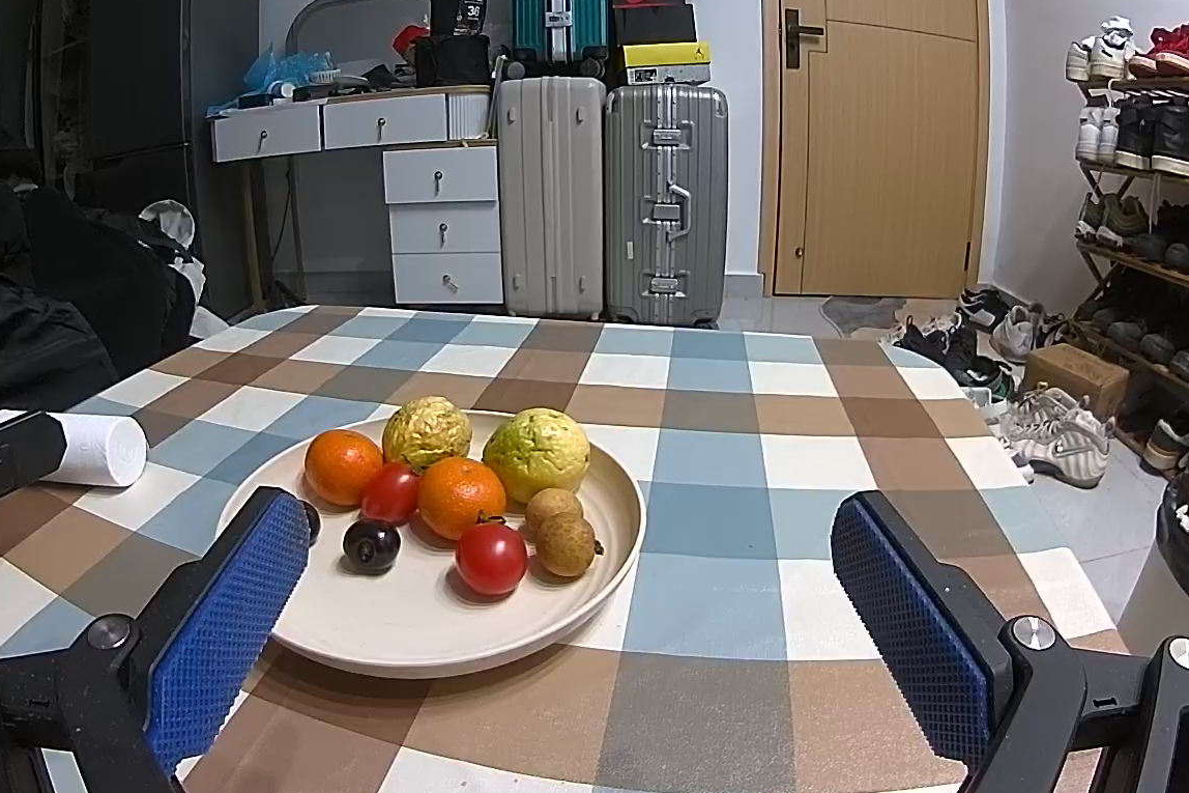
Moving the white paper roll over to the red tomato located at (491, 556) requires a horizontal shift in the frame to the right.
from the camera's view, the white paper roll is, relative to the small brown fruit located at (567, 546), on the left.
